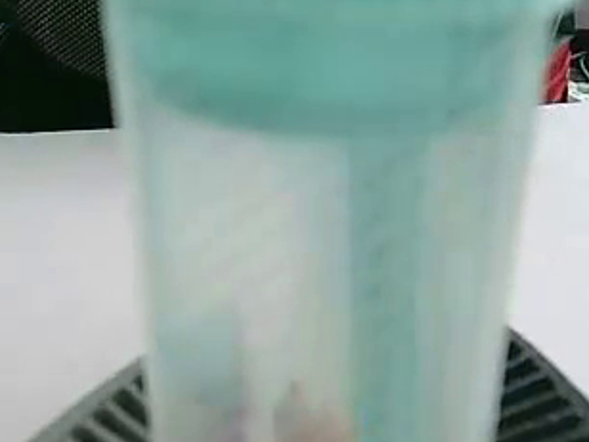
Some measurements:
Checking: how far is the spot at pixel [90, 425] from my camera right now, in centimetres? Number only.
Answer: 13.7
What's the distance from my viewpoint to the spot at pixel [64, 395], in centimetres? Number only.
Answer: 31.0
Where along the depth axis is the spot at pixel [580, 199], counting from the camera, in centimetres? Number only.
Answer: 39.2
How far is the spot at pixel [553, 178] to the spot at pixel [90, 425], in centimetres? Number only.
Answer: 31.4
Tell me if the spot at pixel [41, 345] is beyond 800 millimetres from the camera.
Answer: No.
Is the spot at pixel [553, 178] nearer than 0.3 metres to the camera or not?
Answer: No.
